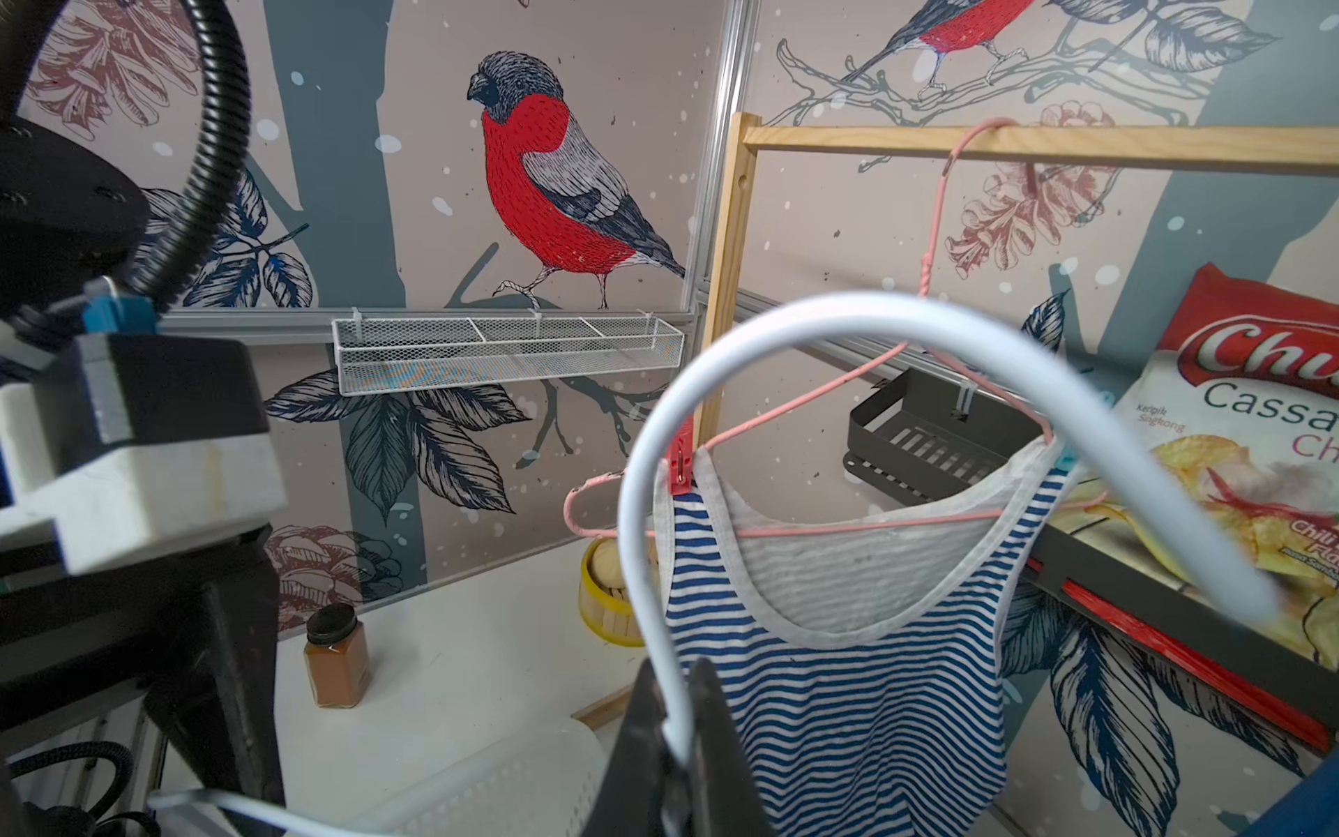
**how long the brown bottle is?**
Approximately 4 inches.

